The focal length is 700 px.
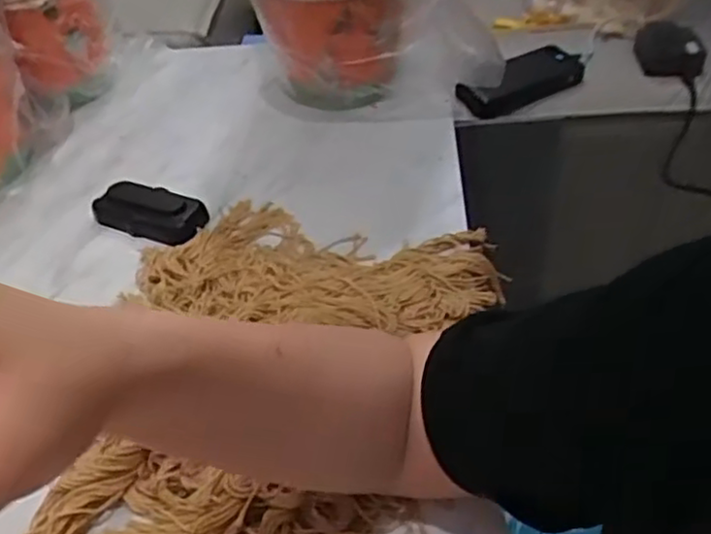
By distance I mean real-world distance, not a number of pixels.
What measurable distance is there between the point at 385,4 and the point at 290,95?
156 mm

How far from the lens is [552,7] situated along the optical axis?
1.142 meters

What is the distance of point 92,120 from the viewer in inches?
31.37

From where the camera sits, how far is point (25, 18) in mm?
711

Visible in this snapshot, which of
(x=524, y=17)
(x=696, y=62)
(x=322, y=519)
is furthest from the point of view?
(x=524, y=17)

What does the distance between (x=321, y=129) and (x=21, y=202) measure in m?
0.311

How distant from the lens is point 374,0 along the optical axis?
0.673 m

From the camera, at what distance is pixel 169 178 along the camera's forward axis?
689 mm

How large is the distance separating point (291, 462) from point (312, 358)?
4.8cm

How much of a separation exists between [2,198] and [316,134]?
0.321m

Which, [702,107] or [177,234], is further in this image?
[702,107]

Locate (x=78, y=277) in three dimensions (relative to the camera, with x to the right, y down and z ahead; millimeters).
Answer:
(-241, 9, 606)

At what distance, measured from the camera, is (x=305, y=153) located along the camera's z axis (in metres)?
0.719

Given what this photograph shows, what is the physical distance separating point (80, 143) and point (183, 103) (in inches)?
4.77

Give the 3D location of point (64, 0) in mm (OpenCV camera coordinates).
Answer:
(-303, -278, 728)

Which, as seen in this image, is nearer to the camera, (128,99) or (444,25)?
(444,25)

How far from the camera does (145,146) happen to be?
747 mm

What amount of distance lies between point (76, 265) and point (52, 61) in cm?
27.4

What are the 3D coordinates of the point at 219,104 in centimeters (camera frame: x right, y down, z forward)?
(-15.3, -18.3, 78.7)

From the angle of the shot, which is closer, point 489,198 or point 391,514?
point 391,514

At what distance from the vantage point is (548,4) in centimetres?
113.5

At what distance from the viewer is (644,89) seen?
880 millimetres

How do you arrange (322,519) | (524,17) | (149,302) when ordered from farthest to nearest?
1. (524,17)
2. (149,302)
3. (322,519)
